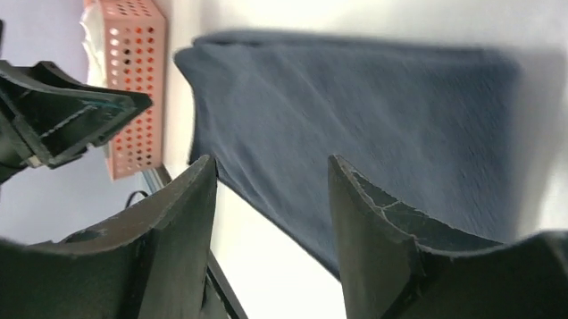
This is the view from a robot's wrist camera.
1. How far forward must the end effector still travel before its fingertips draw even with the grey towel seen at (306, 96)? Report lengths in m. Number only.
0.093
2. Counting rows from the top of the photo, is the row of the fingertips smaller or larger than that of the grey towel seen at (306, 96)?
larger
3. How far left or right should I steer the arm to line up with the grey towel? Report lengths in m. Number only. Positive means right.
0.023
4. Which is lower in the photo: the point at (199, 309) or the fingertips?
the point at (199, 309)
